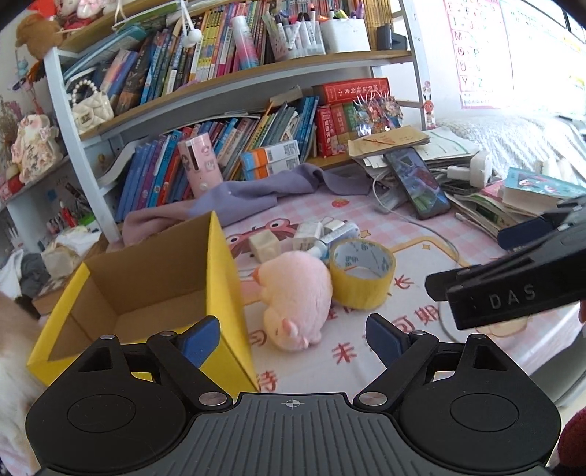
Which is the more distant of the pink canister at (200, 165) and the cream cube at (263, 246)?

The pink canister is further away.

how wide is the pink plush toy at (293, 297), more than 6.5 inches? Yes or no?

No

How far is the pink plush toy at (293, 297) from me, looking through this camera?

Maybe 0.272 meters.

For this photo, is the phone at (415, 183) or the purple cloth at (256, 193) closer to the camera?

Closer: the phone

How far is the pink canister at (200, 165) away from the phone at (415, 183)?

Approximately 0.474 meters.

